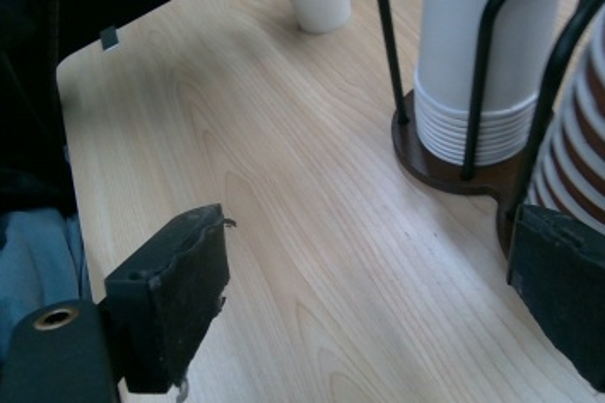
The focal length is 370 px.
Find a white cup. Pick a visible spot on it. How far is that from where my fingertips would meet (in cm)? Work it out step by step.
Where the fingertips would meet: at (366, 226), depth ≈ 11.2 cm
White cup: at (332, 19), depth ≈ 35.8 cm
Ahead = object depth − fingertip depth = 35.8 − 11.2 = 24.6 cm
Right of the fingertips ≈ -1.4 cm
Down from the fingertips ≈ -18.6 cm
Total distance = √(ahead² + right² + down²) = √(24.6² + (-1.4)² + (-18.6)²) = 30.9 cm
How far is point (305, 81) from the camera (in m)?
0.335
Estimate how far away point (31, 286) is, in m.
0.232
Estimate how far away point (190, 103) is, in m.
0.357
